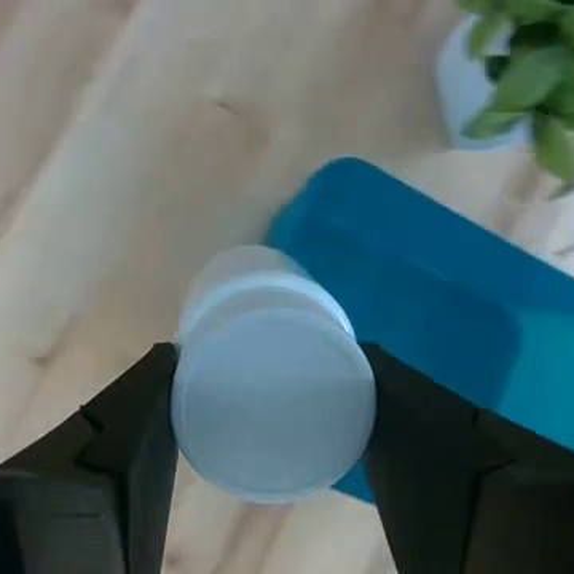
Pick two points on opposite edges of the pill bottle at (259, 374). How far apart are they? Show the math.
Actual size ≈ 3.2 cm
Opposite edges: (178, 366), (374, 386)
Size in pixels = √((374 - 178)² + (386 - 366)²) = 197 px
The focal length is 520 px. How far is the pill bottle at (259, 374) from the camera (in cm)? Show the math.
Distance from the camera = focal length × actual size / size in pixels = 520 × 3.2 / 197 = 8.4 cm
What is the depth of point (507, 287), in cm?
29.2
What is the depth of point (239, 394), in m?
0.083
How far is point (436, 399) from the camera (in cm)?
7.9
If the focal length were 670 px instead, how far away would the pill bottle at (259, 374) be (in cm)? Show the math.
Distance from the camera = focal length × actual size / size in pixels = 670 × 3.2 / 197 = 10.9 cm
